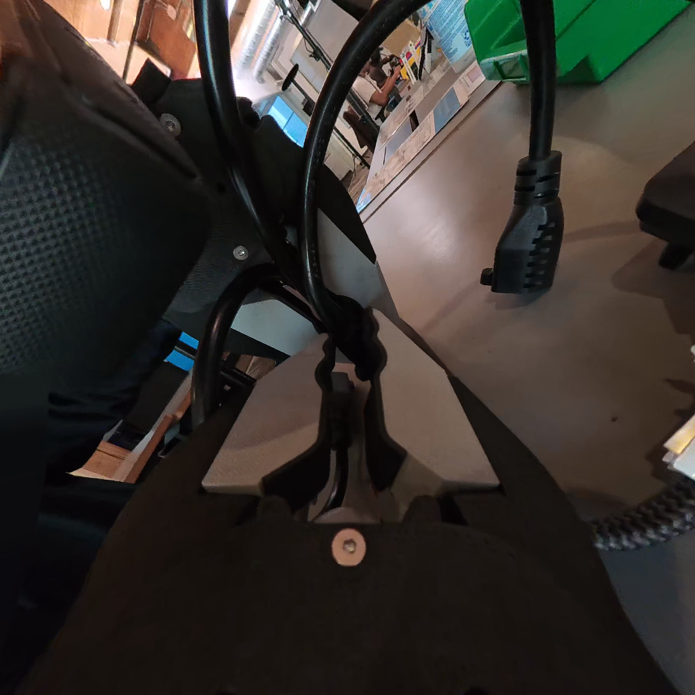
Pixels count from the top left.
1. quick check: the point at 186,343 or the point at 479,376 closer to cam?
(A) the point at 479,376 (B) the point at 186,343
(A)
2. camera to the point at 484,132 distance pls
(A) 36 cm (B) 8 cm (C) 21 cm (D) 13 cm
(A)
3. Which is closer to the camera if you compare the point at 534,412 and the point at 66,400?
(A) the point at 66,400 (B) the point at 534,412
(B)
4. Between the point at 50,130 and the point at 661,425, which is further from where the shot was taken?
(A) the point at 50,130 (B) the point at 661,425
(B)
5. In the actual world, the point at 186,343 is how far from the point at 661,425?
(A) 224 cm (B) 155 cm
(B)
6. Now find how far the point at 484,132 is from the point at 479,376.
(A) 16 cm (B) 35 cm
(B)
